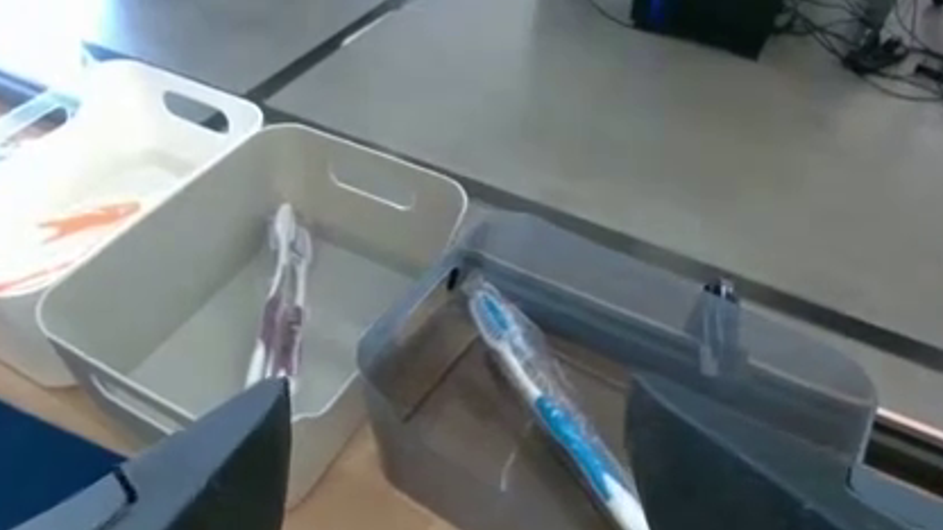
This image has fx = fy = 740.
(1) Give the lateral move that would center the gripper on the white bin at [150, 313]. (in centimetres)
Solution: Left by 15.0 cm
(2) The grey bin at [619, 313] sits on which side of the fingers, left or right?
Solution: Right
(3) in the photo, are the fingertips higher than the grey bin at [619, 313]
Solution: No
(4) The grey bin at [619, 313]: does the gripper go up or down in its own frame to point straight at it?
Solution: Down
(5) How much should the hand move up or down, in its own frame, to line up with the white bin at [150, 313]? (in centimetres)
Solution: Down by 9.8 cm
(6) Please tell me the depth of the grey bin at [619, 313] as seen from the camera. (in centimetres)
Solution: Roughly 38.8 cm
